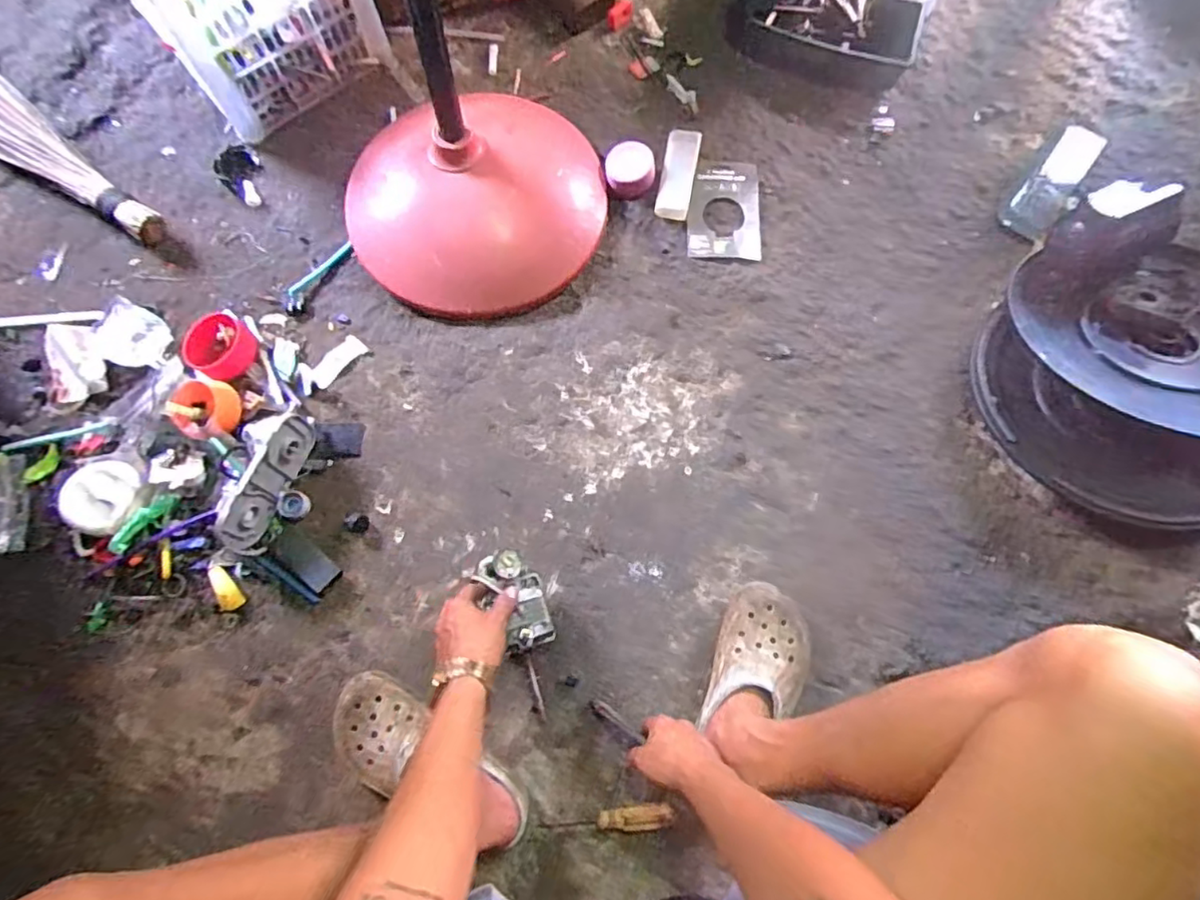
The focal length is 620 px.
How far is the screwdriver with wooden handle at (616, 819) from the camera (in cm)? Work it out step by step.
Edges: (543, 828), (675, 811)
True size ≈ 15.3 cm
Apparent size = √((675 - 543)² + (828 - 811)²) = 133 px
Distance from the camera = focal length · true size / apparent size = 620 · 15.3 / 133 = 71.3 cm
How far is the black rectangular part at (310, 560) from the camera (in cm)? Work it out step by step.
Edges: (278, 534), (331, 587)
True size ≈ 9.7 cm
Apparent size = √((331 - 278)² + (587 - 534)²) = 75 px
Distance from the camera = focal length · true size / apparent size = 620 · 9.7 / 75 = 80.2 cm
